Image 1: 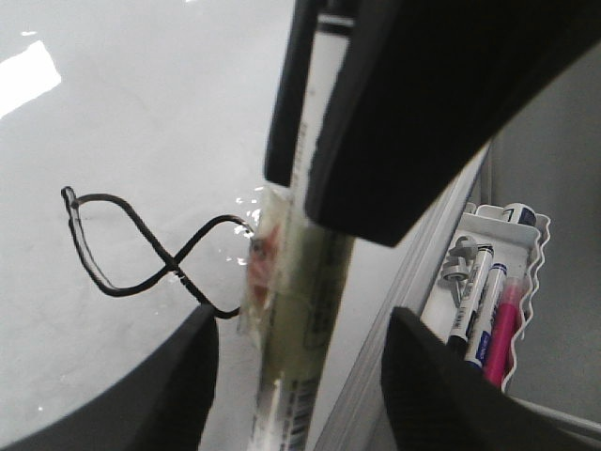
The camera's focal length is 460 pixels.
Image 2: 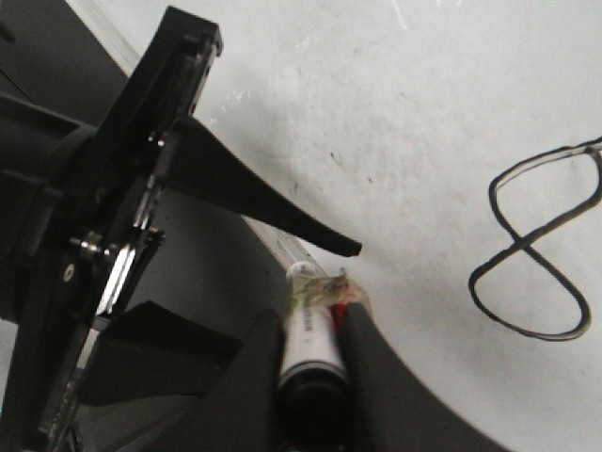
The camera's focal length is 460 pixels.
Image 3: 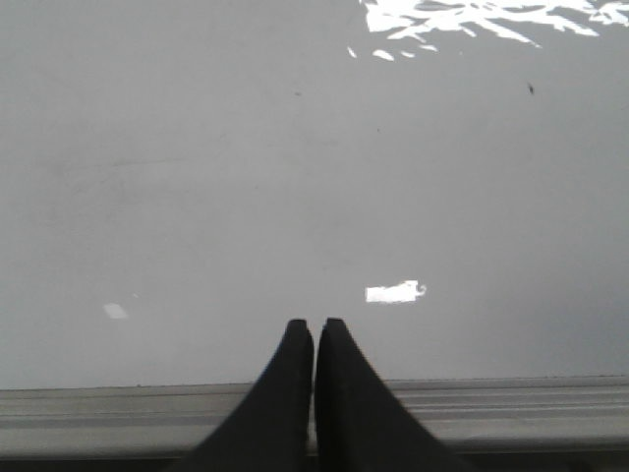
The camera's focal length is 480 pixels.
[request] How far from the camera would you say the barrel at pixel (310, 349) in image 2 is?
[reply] That's 91 millimetres.
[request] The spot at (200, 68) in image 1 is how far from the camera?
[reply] Close to 243 millimetres.
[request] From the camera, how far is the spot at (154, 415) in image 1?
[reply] Its depth is about 68 millimetres.
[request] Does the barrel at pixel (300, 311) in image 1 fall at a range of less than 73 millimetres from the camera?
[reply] no
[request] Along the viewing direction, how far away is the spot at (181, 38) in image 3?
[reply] Its depth is about 173 millimetres.
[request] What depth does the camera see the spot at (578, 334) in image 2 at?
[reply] It's 181 millimetres away.
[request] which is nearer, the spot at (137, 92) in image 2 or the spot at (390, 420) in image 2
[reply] That would be the spot at (390, 420) in image 2.
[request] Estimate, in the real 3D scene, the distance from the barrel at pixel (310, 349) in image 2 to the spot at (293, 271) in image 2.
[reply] The distance is about 71 millimetres.
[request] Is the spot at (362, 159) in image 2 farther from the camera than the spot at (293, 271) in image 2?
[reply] yes
